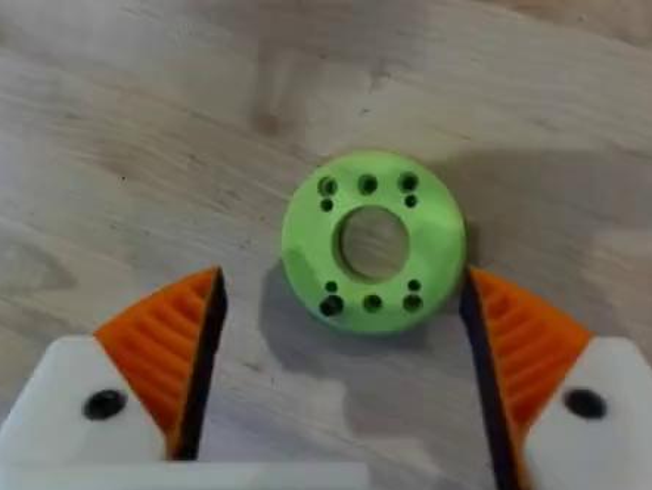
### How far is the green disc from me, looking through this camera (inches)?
10.3 inches.

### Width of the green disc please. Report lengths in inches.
3.4 inches.

